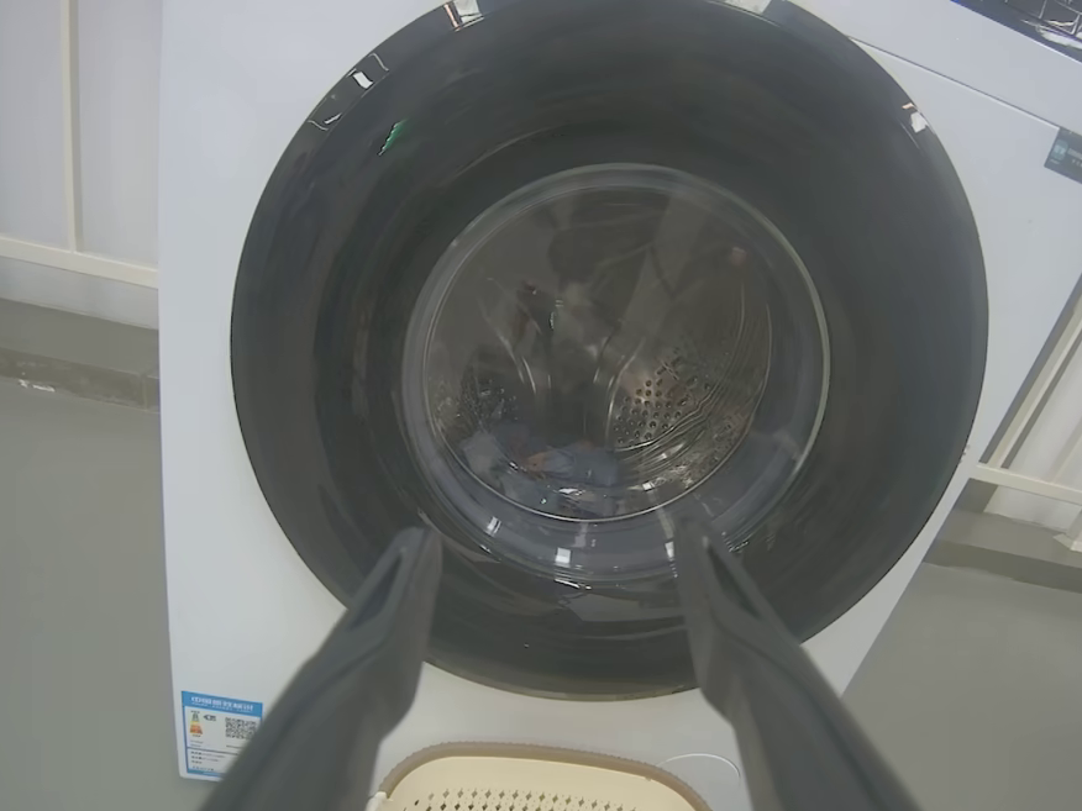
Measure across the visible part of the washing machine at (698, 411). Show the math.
Physical span ≈ 60.8 cm
Edge pixels: (162, 411), (1004, 411)
Apparent span = 1004 - 162 = 842 px
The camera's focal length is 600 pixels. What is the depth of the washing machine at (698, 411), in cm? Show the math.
Distance = focal length · physical span / apparent span = 600 · 60.8 / 842 = 43.3 cm
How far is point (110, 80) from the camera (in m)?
0.957
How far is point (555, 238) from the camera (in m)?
0.393
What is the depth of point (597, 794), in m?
0.563
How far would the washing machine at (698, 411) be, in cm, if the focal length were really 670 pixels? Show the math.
Distance = focal length · physical span / apparent span = 670 · 60.8 / 842 = 48.4 cm
